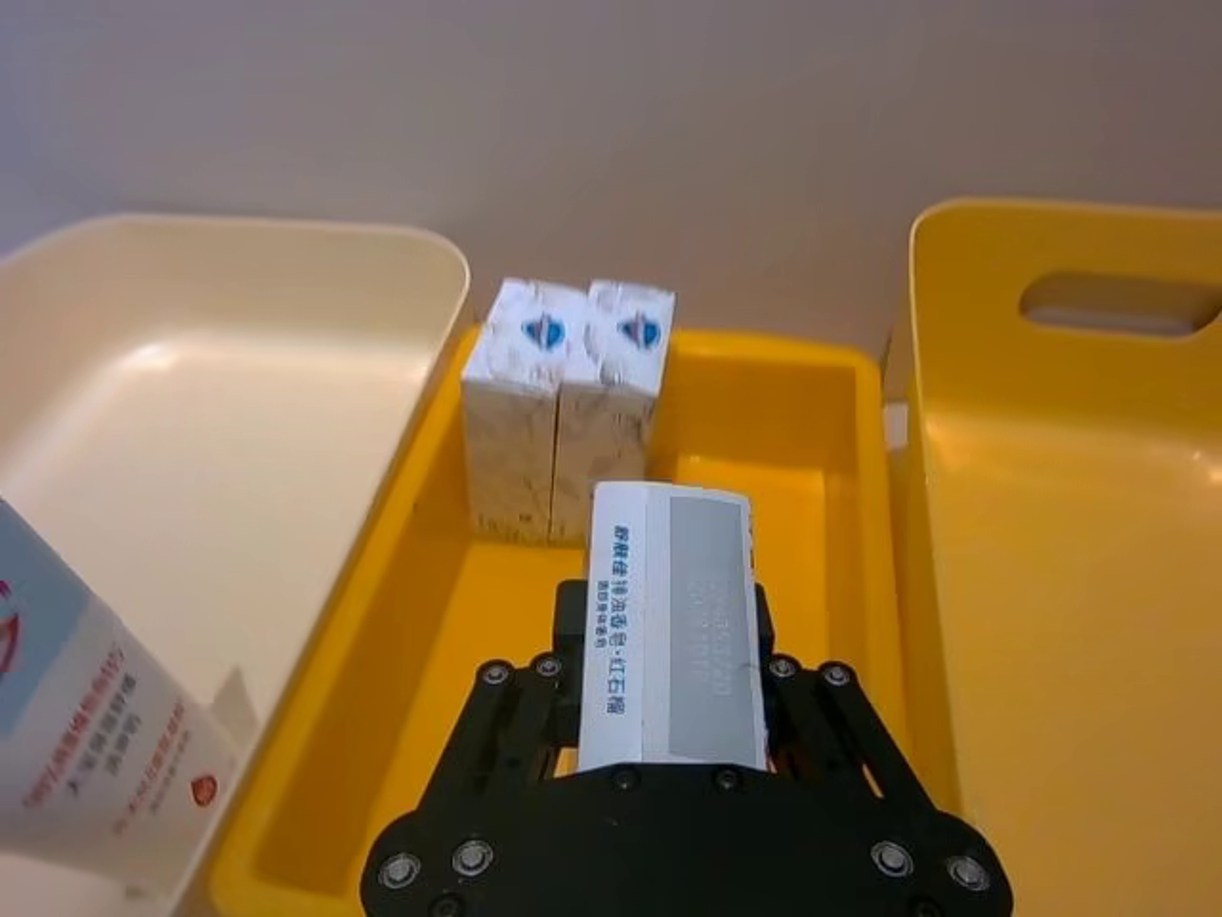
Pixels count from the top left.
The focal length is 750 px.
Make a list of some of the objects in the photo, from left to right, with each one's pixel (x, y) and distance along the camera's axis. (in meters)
- white milk carton: [109, 767], 0.197 m
- cream plastic bin: [203, 417], 0.402 m
- yellow bin: [367, 719], 0.251 m
- white milk carton: [512, 377], 0.265 m
- white milk carton: [611, 384], 0.261 m
- yellow bin: [1062, 575], 0.327 m

